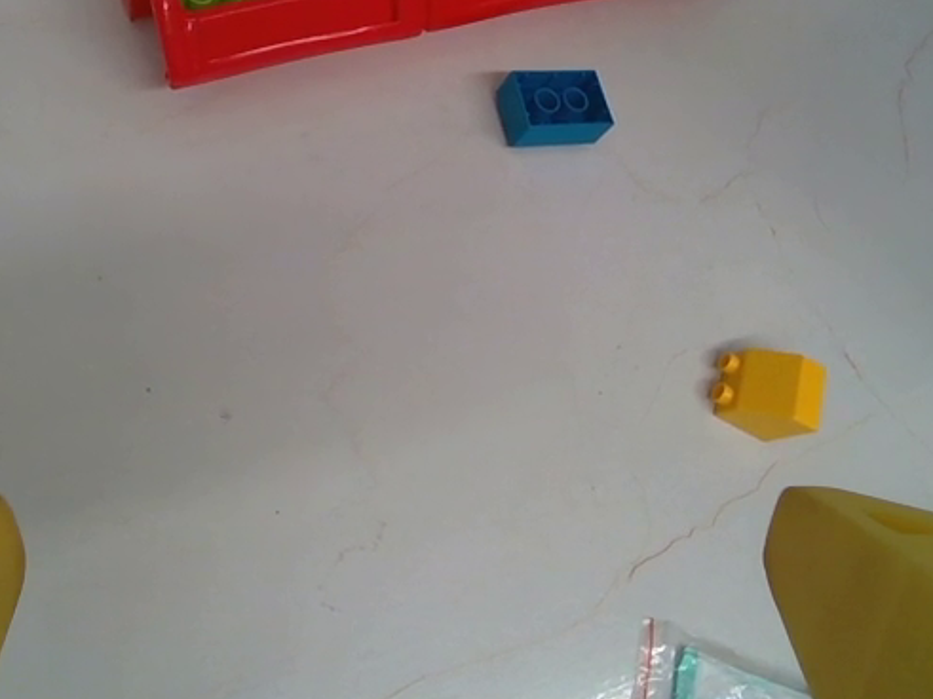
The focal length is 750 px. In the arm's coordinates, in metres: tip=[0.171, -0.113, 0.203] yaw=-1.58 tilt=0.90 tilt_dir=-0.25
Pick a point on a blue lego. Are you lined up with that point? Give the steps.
Blue lego: at (553, 107)
Spot straight below the gripper: (233, 564)
Gap right in the image ≈ 0.133 m
Gap up in the image ≈ 0.198 m
Image right, in the arm's axes = (cos(yaw), sin(yaw)) = (cos(-1.58), sin(-1.58)) = (-0.009, -1.000)
Image up, in the arm's axes = (-sin(yaw), cos(yaw)) = (1.000, -0.009)
Move = gap right * image right + gap up * image up = 0.133 * (-0.009, -1.000) + 0.198 * (1.000, -0.009) = (0.197, -0.135) m
Goal = tip + move = (0.171, -0.113) + (0.197, -0.135) = (0.368, -0.248) m
Length of the move = sqrt(0.197^2 + (-0.135)^2) = 0.239 m
Lined up (within 0.02 m)? 0.239 >= 0.02, so no
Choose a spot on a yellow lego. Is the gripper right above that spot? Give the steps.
Yellow lego: at (768, 390)
Spot straight below the gripper: (233, 564)
Gap right in the image ≈ 0.224 m
Gap up in the image ≈ 0.069 m
Image right, in the arm's axes = (cos(yaw), sin(yaw)) = (cos(-1.58), sin(-1.58)) = (-0.009, -1.000)
Image up, in the arm's axes = (-sin(yaw), cos(yaw)) = (1.000, -0.009)
Move = gap right * image right + gap up * image up = 0.224 * (-0.009, -1.000) + 0.069 * (1.000, -0.009) = (0.067, -0.225) m
Goal = tip + move = (0.171, -0.113) + (0.067, -0.225) = (0.238, -0.338) m
Length of the move = sqrt(0.067^2 + (-0.225)^2) = 0.235 m
Lined up (within 0.02 m)? 0.235 >= 0.02, so no
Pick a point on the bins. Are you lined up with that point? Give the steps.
Bins: at (291, 40)
Spot straight below the gripper: (233, 564)
Gap right in the image ≈ 0.005 m
Gap up in the image ≈ 0.199 m
Image right, in the arm's axes = (cos(yaw), sin(yaw)) = (cos(-1.58), sin(-1.58)) = (-0.009, -1.000)
Image up, in the arm's axes = (-sin(yaw), cos(yaw)) = (1.000, -0.009)
Move = gap right * image right + gap up * image up = 0.005 * (-0.009, -1.000) + 0.199 * (1.000, -0.009) = (0.199, -0.007) m
Goal = tip + move = (0.171, -0.113) + (0.199, -0.007) = (0.370, -0.120) m
Length of the move = sqrt(0.199^2 + (-0.007)^2) = 0.199 m
Lined up (within 0.02 m)? 0.199 >= 0.02, so no
